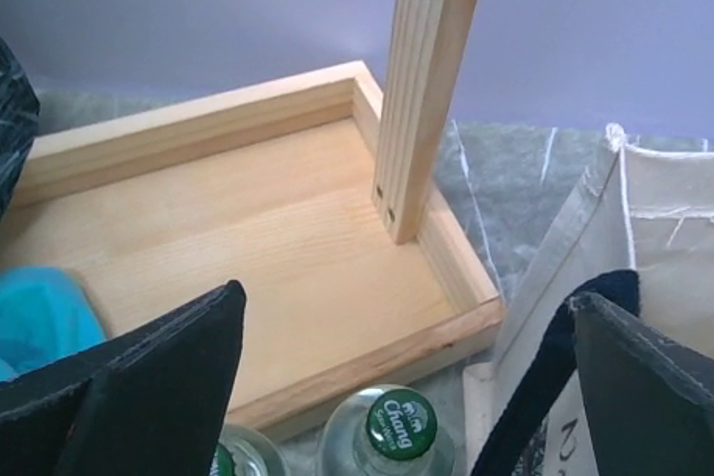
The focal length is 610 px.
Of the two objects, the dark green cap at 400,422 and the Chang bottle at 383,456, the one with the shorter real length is the dark green cap.
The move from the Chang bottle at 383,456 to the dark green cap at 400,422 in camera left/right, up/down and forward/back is 0.6 cm right, 1.2 cm up and 0.3 cm forward.
